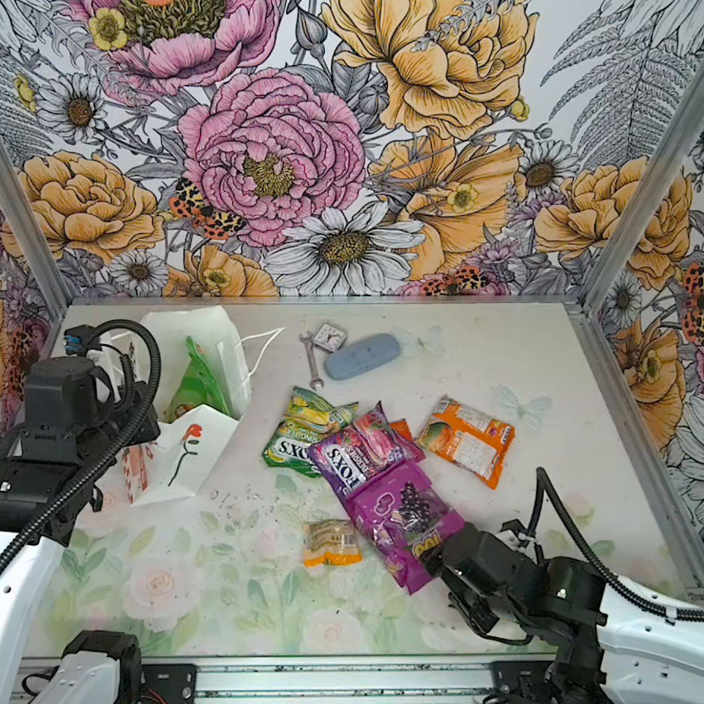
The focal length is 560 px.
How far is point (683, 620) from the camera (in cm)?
52.0
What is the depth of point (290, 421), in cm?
99.8
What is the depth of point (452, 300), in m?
1.288
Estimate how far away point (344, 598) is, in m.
0.836
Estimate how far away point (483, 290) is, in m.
1.272
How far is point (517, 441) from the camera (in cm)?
100.8
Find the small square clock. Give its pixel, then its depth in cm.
(330, 338), 114.0 cm
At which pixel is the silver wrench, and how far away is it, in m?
(307, 339), 1.156 m
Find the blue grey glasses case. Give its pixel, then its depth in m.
(362, 356), 1.103 m
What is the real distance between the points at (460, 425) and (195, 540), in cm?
49.6
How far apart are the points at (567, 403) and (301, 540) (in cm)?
57.9
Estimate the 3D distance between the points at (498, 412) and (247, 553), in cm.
52.9
